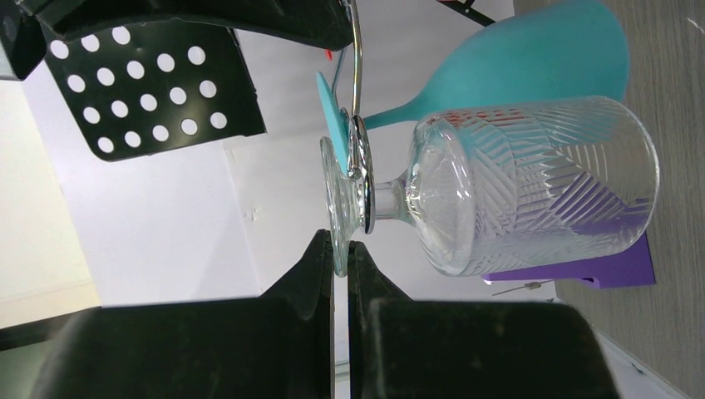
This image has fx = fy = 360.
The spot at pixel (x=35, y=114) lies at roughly 27.5 inches from the camera.
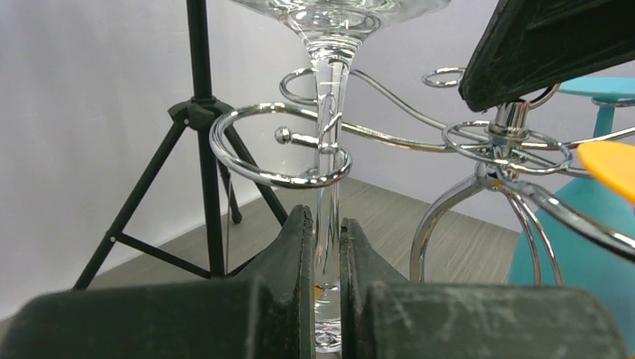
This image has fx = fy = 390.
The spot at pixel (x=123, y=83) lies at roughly 22.1 inches from the camera.
